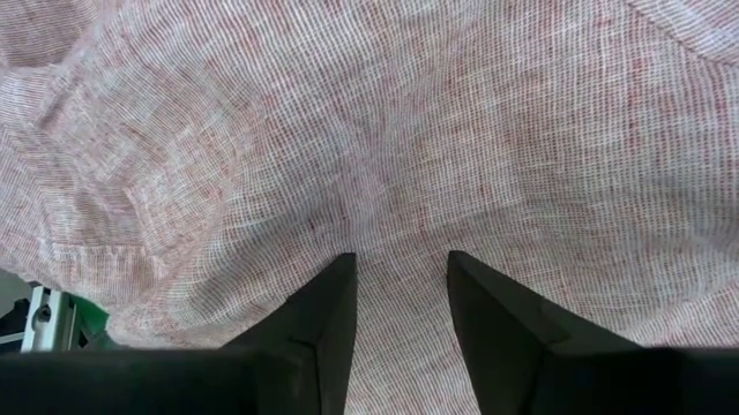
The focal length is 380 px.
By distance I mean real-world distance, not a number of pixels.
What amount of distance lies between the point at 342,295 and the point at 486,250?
2.30 inches

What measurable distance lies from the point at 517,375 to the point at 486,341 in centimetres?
1.3

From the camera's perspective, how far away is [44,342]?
221 mm

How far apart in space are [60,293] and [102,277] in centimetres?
7.4

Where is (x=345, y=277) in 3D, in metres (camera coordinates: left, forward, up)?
(0.005, 0.084, -0.015)

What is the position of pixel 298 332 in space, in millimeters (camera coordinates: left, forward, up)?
(11, 61, -20)

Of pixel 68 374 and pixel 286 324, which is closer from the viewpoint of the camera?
pixel 68 374

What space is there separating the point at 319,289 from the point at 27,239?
19.0cm

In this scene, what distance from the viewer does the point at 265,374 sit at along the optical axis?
0.038m

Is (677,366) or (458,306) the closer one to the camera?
(677,366)

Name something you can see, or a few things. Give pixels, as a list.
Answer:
- pink cloth (370, 127)

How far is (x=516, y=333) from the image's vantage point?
0.069 metres

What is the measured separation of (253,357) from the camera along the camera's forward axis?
0.036 m

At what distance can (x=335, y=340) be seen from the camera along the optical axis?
0.069 meters

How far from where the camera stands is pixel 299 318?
0.066m

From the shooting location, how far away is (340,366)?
75 mm

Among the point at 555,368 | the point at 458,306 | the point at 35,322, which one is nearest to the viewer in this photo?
the point at 555,368

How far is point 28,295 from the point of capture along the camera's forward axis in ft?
0.771
